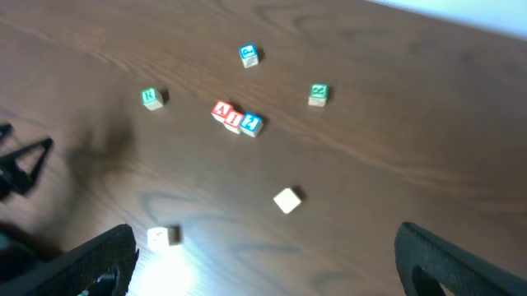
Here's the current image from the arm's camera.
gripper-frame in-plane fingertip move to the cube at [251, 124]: 2 cm to the left, 9 cm down
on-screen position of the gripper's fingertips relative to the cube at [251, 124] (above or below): below
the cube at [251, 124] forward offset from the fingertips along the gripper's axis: 38 cm
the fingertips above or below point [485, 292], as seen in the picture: above
